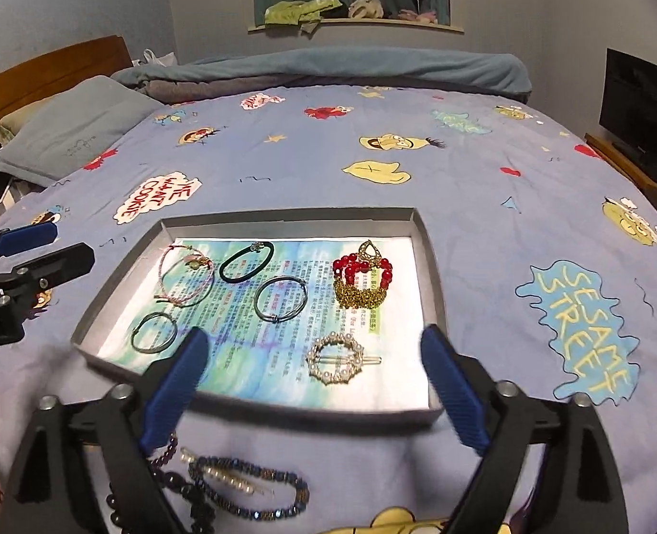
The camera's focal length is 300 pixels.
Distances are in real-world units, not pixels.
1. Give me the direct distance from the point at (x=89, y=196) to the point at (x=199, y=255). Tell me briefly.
Looks like 0.403 m.
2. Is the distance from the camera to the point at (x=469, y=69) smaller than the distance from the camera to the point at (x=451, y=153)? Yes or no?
No
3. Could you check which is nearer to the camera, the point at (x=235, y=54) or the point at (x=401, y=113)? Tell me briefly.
The point at (x=401, y=113) is the nearer one.
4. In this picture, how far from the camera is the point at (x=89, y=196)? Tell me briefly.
0.449 m from the camera.
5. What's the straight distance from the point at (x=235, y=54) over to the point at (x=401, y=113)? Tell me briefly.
Just about 1.927 m.
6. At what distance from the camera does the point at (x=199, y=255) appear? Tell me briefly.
0.302 m from the camera.
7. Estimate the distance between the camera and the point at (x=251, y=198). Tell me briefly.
0.383 m from the camera.
